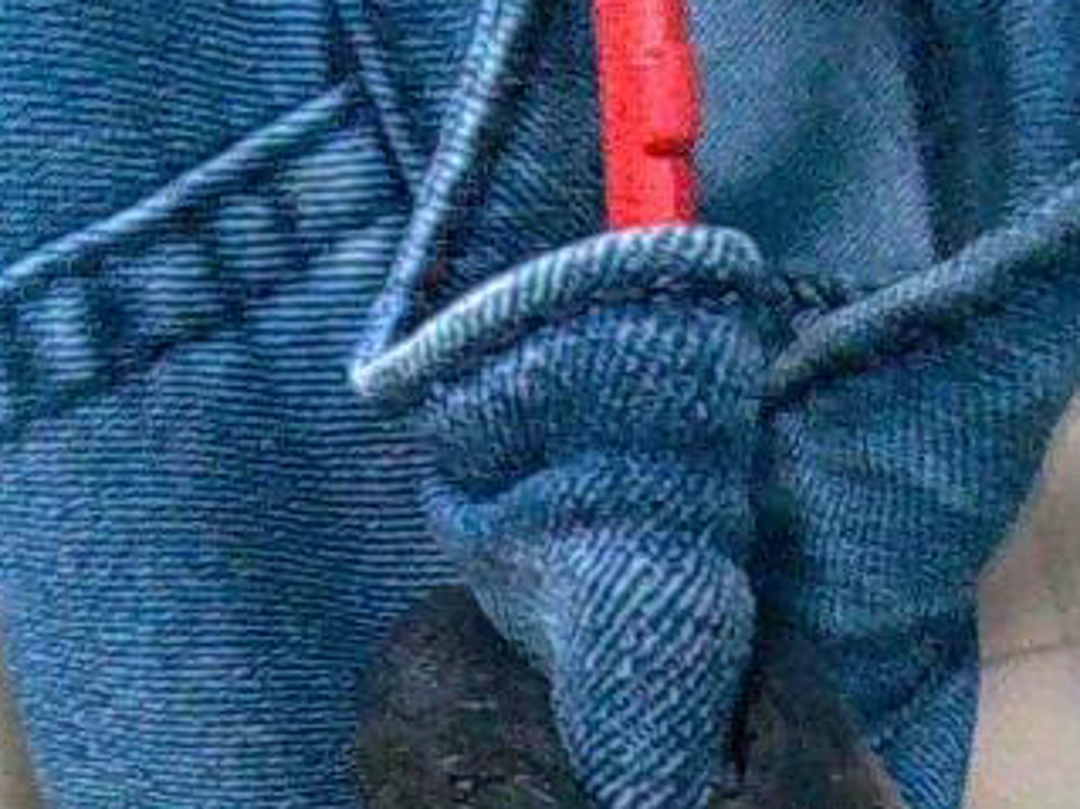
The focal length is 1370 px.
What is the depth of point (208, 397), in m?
0.11
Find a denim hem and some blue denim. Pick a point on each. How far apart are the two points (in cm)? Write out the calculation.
Denim hem: pixel (170, 272), depth ≈ 11.0 cm
Blue denim: pixel (157, 103), depth ≈ 11.1 cm
Difference in the image plane ≈ 1.4 cm
Depth difference = 11.1 - 11.0 = 0.1 cm
Distance = √(difference in the image plane² + depth difference²) = √(1.4² + 0.1²) = 1.4 cm
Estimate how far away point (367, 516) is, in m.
0.11
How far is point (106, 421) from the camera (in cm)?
10.9
